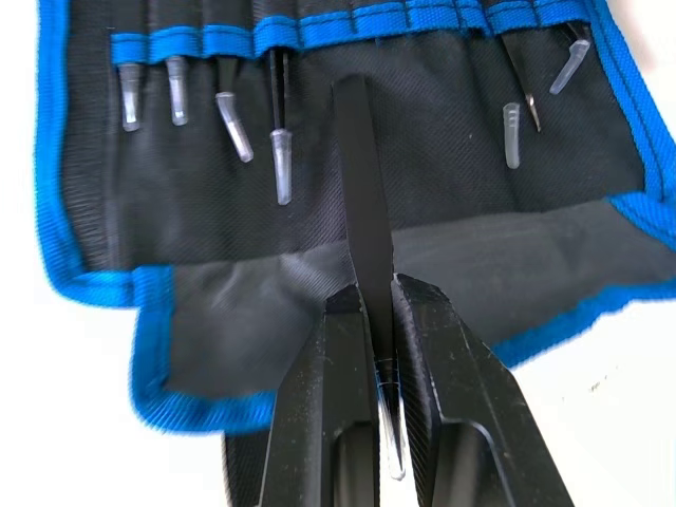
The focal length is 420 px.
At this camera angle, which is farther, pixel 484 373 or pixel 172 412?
pixel 172 412

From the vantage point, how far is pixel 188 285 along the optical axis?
0.119 metres

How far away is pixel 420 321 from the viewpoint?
0.072 m

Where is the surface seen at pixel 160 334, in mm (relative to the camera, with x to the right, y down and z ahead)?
(-49, 22, 114)

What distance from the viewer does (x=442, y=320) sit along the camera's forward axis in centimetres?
7.2

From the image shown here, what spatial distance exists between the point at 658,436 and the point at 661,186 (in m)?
0.082

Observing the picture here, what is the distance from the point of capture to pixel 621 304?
13.0 cm

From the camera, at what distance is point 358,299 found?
0.083 metres

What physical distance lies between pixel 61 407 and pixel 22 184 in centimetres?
6.4

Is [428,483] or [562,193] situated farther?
[562,193]

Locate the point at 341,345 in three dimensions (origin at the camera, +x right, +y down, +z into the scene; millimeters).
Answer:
(1, 16, 70)

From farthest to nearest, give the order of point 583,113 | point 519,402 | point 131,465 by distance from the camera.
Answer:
1. point 583,113
2. point 131,465
3. point 519,402

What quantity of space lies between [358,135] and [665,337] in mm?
116

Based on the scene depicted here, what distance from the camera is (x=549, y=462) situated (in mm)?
54

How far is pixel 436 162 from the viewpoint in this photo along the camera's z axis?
5.34 inches

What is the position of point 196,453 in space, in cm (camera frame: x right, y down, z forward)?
(-3.6, 5.2, 10.7)

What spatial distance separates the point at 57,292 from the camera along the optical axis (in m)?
0.114

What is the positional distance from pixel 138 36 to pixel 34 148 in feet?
0.164

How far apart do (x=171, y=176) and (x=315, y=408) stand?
9.5cm

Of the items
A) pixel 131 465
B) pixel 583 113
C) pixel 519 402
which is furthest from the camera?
pixel 583 113

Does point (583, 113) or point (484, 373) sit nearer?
point (484, 373)

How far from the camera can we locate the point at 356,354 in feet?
0.222

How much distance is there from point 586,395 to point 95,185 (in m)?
0.162
